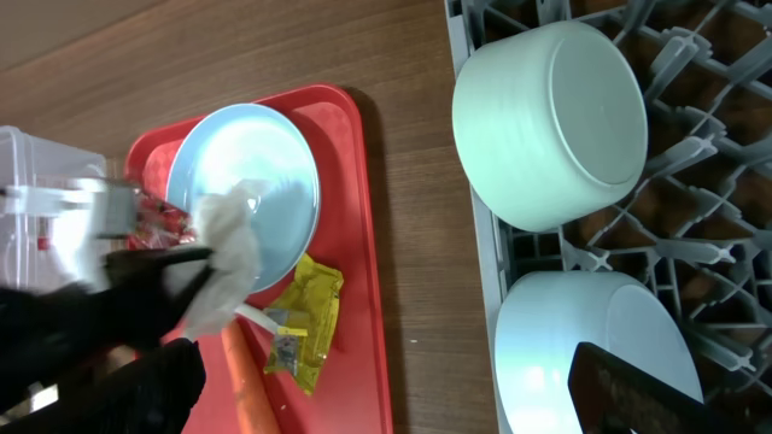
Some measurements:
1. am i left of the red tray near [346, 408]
No
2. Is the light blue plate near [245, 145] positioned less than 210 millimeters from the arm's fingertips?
No
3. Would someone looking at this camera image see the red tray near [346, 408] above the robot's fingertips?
No
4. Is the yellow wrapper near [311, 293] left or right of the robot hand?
left
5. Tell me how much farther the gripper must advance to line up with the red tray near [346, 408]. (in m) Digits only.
0.173
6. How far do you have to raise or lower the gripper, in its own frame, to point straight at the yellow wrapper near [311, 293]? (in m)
down: 0.135
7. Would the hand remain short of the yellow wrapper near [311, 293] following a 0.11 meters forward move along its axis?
Yes
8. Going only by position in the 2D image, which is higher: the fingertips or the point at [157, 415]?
The fingertips
